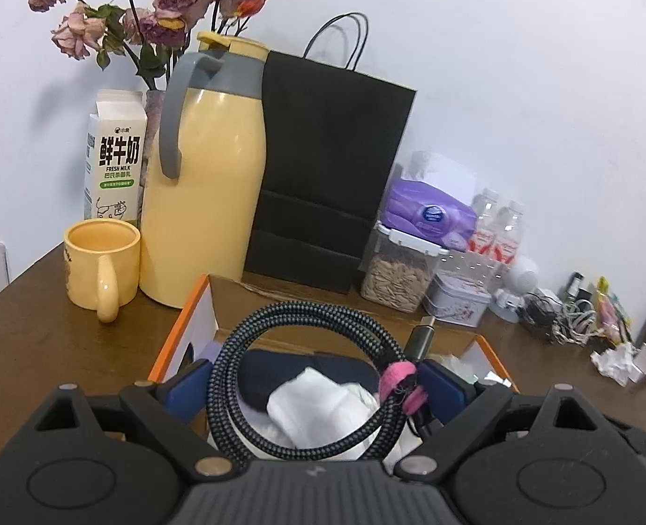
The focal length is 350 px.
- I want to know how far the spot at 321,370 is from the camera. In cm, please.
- 31.4 cm
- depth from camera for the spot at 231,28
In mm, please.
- 365 mm
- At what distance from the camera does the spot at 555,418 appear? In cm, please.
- 6.7 cm
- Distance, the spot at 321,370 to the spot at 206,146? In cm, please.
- 24.5 cm
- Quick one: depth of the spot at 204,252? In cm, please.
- 37.4 cm
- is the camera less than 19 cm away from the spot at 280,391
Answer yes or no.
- No
